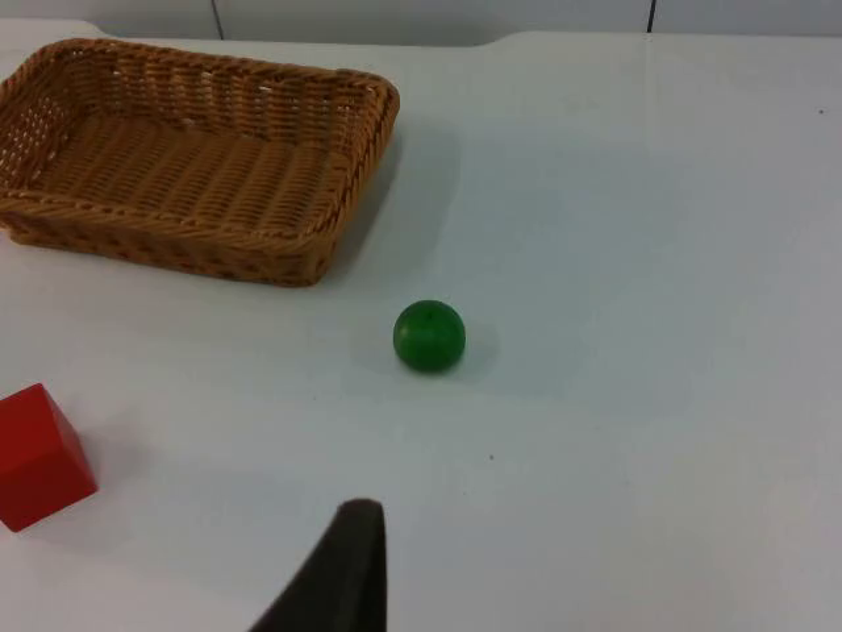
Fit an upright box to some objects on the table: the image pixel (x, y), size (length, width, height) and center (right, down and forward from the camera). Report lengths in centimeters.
green ball: [429, 336]; [4.0, 3.2, 3.7]; [0.6, 1.7, 47.0] cm

